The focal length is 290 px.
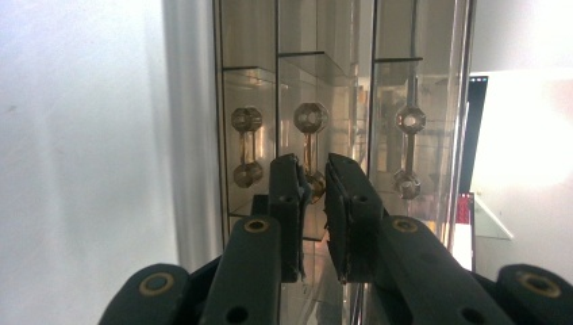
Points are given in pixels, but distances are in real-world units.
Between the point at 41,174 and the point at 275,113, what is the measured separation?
77 millimetres

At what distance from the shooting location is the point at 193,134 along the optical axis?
0.420 feet

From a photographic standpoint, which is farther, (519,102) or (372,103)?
(519,102)

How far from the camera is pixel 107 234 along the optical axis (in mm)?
92

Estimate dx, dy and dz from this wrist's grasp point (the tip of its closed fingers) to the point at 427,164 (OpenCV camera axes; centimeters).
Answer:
(4.7, -0.6, 0.3)

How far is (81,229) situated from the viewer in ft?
0.276

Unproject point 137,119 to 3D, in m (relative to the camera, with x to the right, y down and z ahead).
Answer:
(-0.051, -0.014, 0.099)

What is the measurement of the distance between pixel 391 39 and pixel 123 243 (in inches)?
4.58

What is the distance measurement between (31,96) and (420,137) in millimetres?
124

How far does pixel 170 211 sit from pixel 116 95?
0.049 m

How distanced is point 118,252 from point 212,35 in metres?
0.098

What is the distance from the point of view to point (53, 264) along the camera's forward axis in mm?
78

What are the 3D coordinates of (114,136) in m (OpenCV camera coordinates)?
(-0.054, -0.008, 0.092)

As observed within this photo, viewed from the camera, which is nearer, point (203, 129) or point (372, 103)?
point (372, 103)

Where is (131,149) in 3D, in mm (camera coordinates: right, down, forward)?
(-52, -4, 98)

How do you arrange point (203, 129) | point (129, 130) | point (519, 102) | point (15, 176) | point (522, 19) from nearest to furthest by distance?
1. point (15, 176)
2. point (129, 130)
3. point (203, 129)
4. point (522, 19)
5. point (519, 102)

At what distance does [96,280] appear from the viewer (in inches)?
3.54

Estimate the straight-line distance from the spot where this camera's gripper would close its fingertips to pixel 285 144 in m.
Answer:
0.020

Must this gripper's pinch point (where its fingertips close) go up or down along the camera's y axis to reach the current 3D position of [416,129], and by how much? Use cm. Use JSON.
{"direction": "up", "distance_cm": 2.0}

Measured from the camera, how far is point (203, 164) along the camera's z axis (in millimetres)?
136

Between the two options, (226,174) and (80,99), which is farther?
(226,174)

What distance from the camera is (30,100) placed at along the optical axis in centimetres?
7.0

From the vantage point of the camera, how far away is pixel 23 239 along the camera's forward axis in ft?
0.233

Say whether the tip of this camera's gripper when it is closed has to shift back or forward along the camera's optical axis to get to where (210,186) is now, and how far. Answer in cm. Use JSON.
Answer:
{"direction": "forward", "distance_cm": 3.0}

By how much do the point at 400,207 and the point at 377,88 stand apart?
0.042 meters

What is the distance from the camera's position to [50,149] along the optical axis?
0.075 m

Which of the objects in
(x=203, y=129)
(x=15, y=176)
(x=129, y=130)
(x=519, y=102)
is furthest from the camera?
(x=519, y=102)
